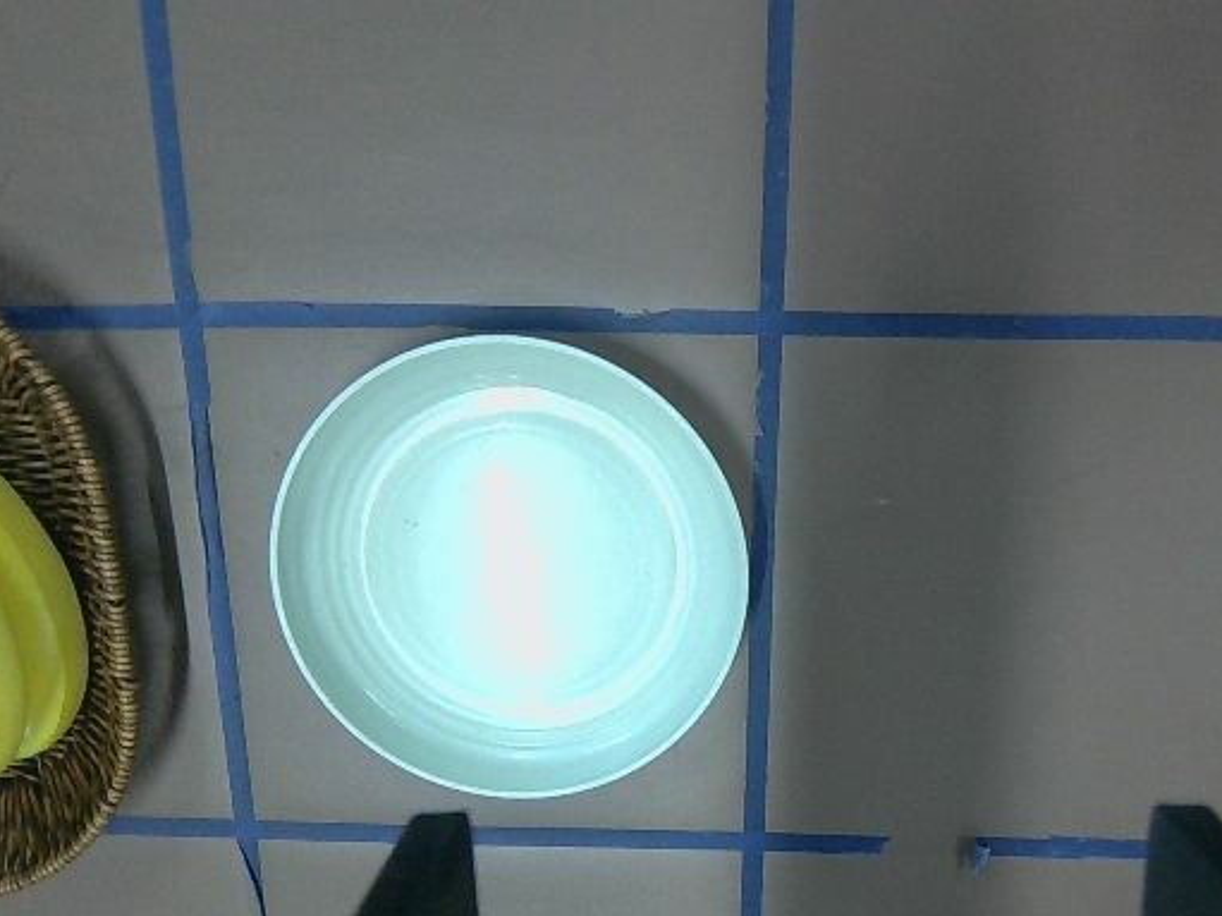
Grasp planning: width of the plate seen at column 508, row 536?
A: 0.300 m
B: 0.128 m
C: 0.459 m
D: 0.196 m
D: 0.196 m
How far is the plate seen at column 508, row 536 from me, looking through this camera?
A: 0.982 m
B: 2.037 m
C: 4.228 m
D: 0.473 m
D: 0.473 m
